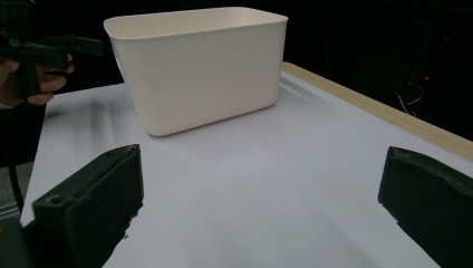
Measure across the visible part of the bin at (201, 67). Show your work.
Physical size ~ 24.0 cm
Opposite edges: (123, 77), (281, 62)
Size in the image = sqrt((281 - 123)**2 + (77 - 62)**2) = 159 px
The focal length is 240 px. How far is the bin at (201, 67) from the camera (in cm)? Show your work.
Depth = focal length * physical size / size in the image = 240 * 24.0 / 159 = 36.2 cm
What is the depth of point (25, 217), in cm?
25.0
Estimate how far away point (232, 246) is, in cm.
22.0
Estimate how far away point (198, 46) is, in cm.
31.3
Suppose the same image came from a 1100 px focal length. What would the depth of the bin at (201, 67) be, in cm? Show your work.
Depth = focal length * physical size / size in the image = 1100 * 24.0 / 159 = 166.0 cm
